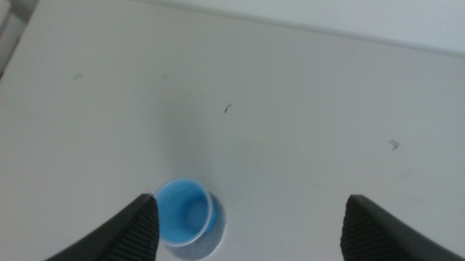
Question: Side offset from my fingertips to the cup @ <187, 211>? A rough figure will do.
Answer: 64 mm to the left.

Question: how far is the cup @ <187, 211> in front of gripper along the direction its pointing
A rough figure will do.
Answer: Approx. 253 mm.

